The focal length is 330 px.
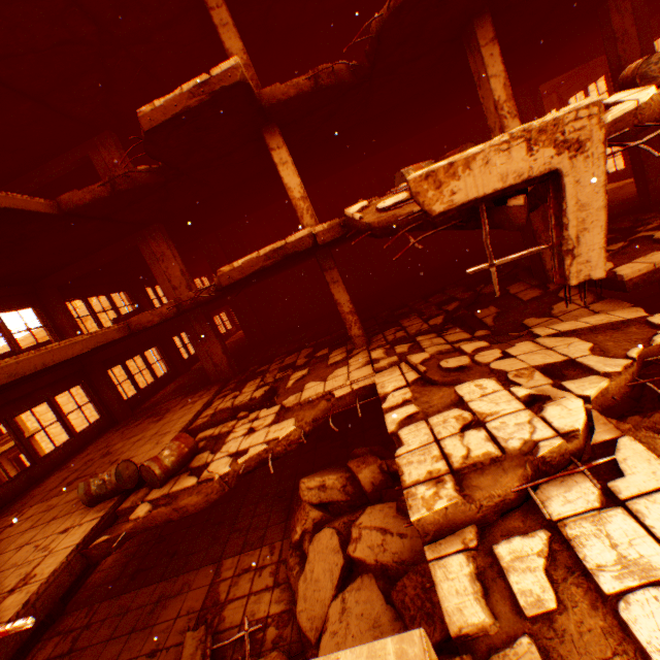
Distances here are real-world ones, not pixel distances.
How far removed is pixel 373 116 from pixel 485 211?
8219 mm

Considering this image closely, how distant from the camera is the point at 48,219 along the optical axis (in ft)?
24.0

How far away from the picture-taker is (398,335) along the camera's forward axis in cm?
840

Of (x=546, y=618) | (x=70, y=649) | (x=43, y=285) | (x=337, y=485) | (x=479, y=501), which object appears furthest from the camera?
(x=43, y=285)

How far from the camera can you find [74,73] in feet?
25.4

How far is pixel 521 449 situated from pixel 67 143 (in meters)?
13.7

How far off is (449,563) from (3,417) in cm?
1180

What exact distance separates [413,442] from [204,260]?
2152cm

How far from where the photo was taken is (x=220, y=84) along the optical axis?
18.6 feet

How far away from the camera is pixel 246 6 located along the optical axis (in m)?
8.02

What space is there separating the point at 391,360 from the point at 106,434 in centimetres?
1058

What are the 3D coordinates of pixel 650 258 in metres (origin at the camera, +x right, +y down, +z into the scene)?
(6.05, -1.35, 6.23)

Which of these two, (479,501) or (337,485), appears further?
(337,485)

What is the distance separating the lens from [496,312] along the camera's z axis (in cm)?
801

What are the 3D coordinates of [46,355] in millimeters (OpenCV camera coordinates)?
(-4989, 445, 5816)

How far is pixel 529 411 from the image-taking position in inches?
148

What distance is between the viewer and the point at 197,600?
23.0 feet

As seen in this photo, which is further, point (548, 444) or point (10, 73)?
point (10, 73)

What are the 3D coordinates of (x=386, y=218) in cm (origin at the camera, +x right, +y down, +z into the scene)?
(80, -160, 471)

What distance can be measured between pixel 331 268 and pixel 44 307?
10594 mm

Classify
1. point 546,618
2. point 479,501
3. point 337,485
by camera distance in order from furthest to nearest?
1. point 337,485
2. point 479,501
3. point 546,618

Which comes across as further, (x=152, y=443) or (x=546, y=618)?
(x=152, y=443)

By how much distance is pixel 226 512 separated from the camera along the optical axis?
957cm
